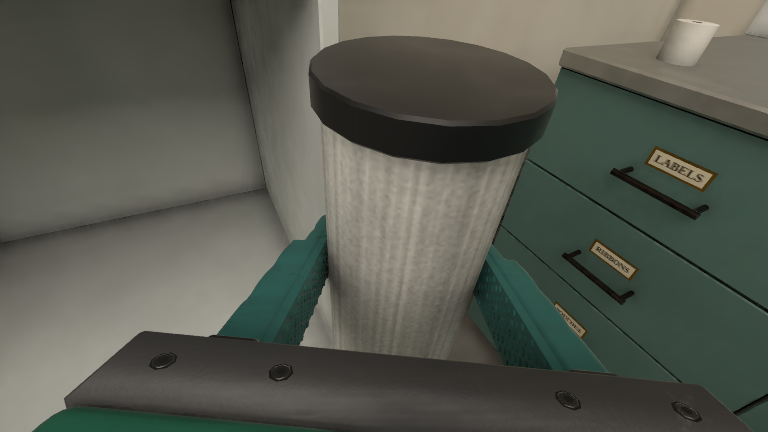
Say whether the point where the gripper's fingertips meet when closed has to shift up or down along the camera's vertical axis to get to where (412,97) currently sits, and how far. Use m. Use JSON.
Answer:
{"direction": "up", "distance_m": 0.046}

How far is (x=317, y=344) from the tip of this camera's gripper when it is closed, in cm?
26.6

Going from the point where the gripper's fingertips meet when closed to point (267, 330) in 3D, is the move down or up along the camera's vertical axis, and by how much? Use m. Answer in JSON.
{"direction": "down", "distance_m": 0.019}

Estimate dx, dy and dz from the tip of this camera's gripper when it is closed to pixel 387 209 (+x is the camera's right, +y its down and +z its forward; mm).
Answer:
(-9, -16, -105)

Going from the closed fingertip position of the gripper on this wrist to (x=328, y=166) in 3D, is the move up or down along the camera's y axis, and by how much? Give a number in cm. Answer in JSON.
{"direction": "up", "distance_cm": 3.2}

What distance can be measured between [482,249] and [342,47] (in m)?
0.092

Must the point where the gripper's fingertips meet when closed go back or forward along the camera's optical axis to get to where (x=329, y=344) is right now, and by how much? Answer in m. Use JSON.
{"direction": "forward", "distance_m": 0.205}

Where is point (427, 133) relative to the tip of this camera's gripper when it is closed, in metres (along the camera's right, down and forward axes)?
(0.000, -0.035, -0.126)

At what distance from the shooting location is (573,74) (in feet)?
1.928

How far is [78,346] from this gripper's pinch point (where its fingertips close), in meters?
0.434

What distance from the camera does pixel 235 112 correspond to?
1.791ft

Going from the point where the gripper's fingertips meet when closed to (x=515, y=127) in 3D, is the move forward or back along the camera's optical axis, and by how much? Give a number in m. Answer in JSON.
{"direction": "back", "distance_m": 0.123}

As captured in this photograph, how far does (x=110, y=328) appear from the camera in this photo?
409 mm

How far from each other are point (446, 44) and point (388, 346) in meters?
0.134

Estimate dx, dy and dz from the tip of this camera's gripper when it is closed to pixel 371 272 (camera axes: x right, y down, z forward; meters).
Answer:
(-0.015, 0.007, -0.083)

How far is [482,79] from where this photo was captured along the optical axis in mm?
105

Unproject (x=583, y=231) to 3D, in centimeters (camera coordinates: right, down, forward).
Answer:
(38.7, 3.0, 64.6)

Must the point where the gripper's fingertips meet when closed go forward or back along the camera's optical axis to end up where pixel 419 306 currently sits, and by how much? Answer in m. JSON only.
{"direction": "back", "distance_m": 0.076}

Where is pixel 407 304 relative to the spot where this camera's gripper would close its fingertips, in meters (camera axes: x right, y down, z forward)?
(-0.001, 0.020, -0.077)

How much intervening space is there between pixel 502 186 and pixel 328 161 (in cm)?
5.8
